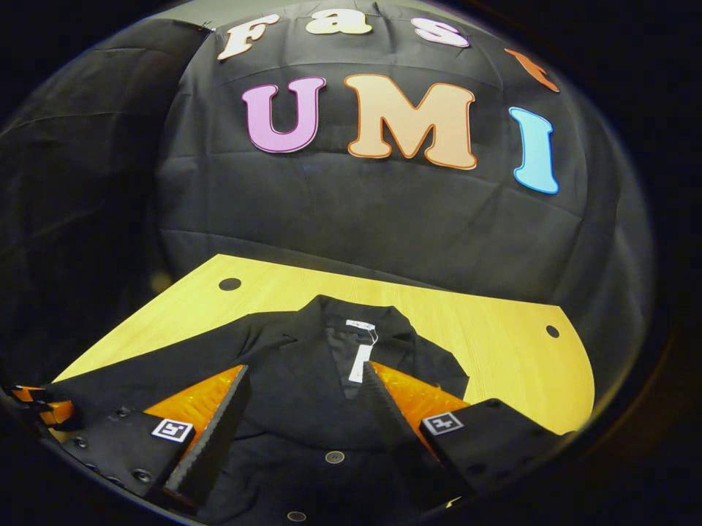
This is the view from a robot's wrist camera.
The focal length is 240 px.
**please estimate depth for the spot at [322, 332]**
Around 387 millimeters

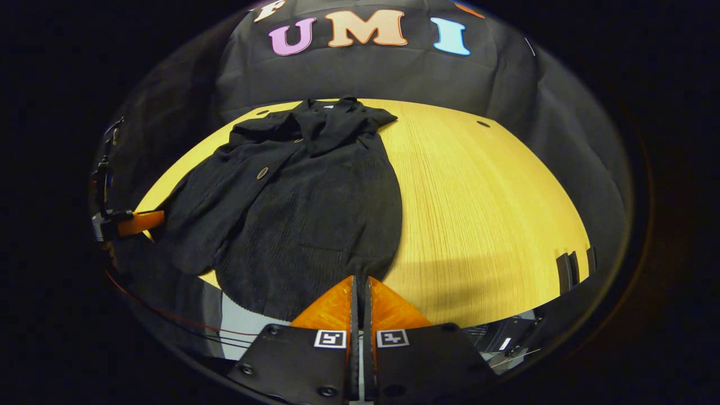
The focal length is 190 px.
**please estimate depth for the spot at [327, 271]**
Around 147 millimeters

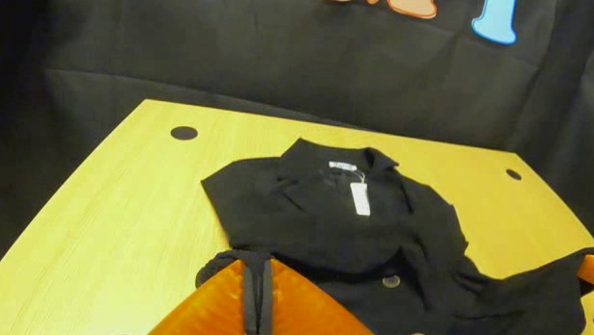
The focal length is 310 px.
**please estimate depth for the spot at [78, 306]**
Around 214 millimeters

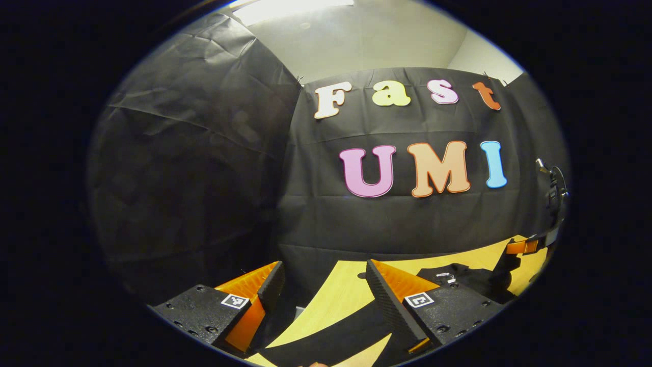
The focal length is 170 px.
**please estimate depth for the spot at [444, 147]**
Around 621 millimeters

